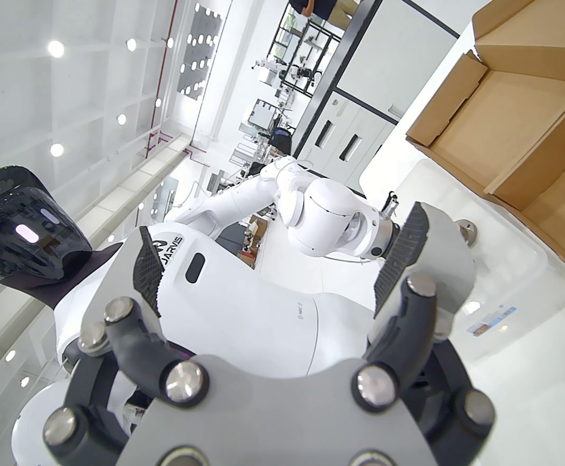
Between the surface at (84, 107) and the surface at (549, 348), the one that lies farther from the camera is the surface at (84, 107).
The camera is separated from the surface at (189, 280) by 1.5 feet.
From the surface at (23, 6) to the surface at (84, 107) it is 6.1 feet.
